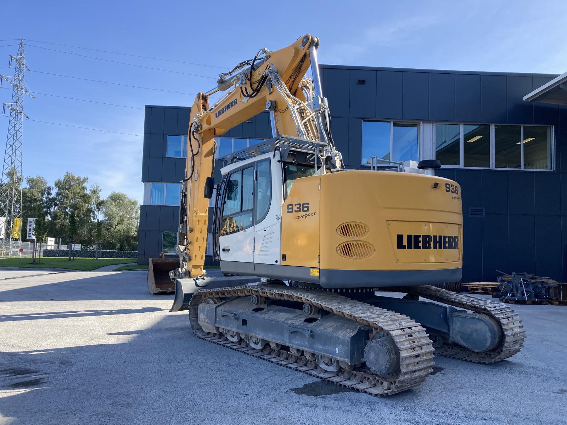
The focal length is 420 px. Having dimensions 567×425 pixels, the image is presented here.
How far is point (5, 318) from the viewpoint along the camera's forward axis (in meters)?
9.27

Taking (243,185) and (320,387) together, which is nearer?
(320,387)

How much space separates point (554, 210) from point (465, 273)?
14.0 ft

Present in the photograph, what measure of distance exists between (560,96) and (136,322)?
617 inches

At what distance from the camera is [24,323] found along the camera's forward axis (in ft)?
28.6

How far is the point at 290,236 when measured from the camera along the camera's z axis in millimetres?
5500

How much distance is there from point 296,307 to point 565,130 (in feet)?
49.8

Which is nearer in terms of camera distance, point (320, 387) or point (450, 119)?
point (320, 387)

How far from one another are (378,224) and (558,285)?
11329 mm

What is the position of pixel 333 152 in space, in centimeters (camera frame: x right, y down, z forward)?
(73, -88, 620)

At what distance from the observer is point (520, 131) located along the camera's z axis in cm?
1633

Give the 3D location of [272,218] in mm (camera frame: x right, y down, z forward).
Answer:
(-150, 81, 5844)

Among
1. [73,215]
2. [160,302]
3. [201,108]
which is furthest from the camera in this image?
[73,215]

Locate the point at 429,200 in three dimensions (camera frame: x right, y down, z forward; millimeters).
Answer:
(1850, -146, 5340)

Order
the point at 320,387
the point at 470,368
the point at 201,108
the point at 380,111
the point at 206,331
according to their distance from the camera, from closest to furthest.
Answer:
the point at 320,387, the point at 470,368, the point at 206,331, the point at 201,108, the point at 380,111

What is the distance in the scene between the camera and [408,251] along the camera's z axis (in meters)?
5.15

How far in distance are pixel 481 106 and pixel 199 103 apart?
1161cm

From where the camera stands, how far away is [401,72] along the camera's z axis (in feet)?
53.3

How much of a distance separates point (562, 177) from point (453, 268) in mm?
13469

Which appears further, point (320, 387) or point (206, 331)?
point (206, 331)

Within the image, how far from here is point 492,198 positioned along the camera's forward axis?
1585cm

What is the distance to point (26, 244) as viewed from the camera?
5862 centimetres

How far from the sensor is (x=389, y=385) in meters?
4.53
